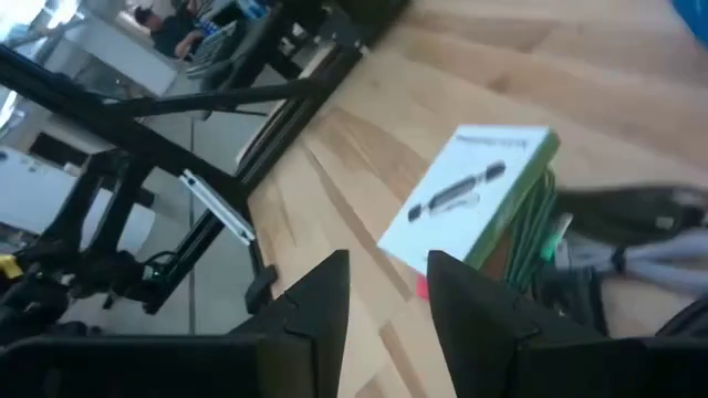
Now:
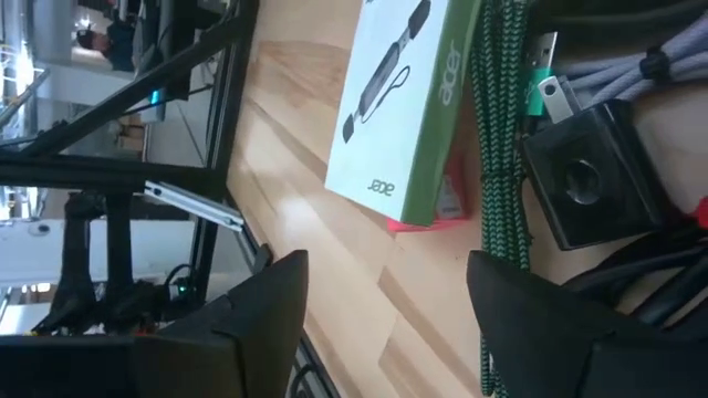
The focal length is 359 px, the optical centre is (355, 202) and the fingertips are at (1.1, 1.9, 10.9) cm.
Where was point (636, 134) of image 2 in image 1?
[600, 291]
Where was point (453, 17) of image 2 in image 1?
[518, 183]
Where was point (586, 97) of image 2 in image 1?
[578, 260]
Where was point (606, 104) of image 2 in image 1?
[589, 269]
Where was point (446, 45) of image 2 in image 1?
[509, 198]
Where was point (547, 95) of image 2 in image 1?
[557, 251]
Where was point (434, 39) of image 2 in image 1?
[502, 190]
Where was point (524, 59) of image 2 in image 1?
[549, 221]
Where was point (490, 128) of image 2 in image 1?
[515, 255]
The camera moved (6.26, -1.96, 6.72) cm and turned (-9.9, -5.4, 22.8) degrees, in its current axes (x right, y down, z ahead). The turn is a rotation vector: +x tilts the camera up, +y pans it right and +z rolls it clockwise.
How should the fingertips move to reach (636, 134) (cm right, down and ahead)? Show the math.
Same point in image 1: (600, 291)
Lens distortion: small, but the parallax is too slight for a reliable depth
Depth by eye ≈ 10.3 cm
Right of the camera = (x − centre x) × depth ÷ focal length = (636 − 355) × 10.3 ÷ 359 = 8.1 cm
Down from the camera = (y − centre y) × depth ÷ focal length = (134 − 202) × 10.3 ÷ 359 = -2.0 cm
Offset = (right, down, depth) − fingertips = (8.1, -2.0, 10.3) − (1.1, 1.9, 10.9) = (7.0, -3.9, -0.6) cm
Between the fingers? no
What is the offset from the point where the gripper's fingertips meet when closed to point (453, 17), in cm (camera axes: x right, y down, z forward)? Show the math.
Same point in image 1: (518, 183)
Lens distortion: small
Without the rotation = (518, 183) rotated by (9.9, 5.4, -22.8) degrees = (533, 43)
Parallax in x = 533 − 453 = 80 px
Pixels from centre = 533 − 355 = 178 px
Depth = (focal length × move right − pixels from centre × move ahead) ÷ parallax = (359 × 6.26 − 178 × 6.72) ÷ 80 = (2247.34 − 1196.16) ÷ 80 = 1051.18 ÷ 80 = 13.1 cm
Right of the camera = (x − centre x) × depth ÷ focal length = (453 − 355) × 13.1 ÷ 359 = 3.6 cm
Down from the camera = (y − centre y) × depth ÷ focal length = (17 − 202) × 13.1 ÷ 359 = -6.8 cm
Offset = (right, down, depth) − fingertips = (3.6, -6.8, 13.1) − (1.1, 1.9, 10.9) = (2.5, -8.7, 2.2) cm
Between the fingers? no
